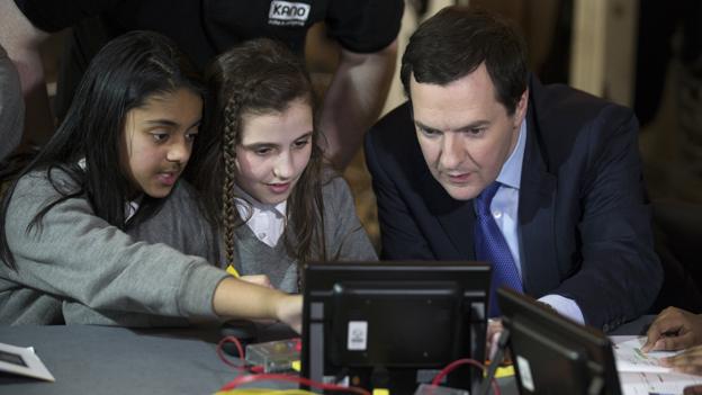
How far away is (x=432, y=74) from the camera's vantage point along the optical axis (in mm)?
2457

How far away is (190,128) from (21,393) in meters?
0.75

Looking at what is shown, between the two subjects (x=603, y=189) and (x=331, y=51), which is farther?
(x=331, y=51)

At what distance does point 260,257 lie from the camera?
2576 millimetres

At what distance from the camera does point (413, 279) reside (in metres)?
1.80

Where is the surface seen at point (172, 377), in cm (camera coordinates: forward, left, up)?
(198, 30, -30)

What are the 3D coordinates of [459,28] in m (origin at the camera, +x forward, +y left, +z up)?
(2.50, -0.23, 0.36)

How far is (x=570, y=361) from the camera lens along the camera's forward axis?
1.57 metres

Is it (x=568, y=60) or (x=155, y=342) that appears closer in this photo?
(x=155, y=342)

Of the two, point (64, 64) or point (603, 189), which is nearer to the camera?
point (603, 189)

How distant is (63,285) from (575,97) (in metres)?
1.26

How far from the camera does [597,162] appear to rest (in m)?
2.63

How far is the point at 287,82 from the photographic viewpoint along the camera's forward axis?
8.38 ft

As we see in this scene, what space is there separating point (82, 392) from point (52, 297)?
0.53 metres

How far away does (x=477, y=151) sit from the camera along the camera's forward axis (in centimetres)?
247

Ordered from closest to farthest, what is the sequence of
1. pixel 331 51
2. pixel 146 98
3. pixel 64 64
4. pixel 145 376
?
pixel 145 376 < pixel 146 98 < pixel 64 64 < pixel 331 51

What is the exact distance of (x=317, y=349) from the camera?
1.84 metres

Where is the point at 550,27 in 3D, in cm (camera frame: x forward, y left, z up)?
(531, -90, 77)

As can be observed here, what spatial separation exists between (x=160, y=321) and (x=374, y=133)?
776 mm

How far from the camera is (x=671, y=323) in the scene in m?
2.19

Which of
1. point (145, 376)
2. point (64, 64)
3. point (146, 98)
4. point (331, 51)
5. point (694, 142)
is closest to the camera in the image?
point (145, 376)

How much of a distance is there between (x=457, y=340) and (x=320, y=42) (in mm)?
3071

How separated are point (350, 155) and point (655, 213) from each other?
86cm
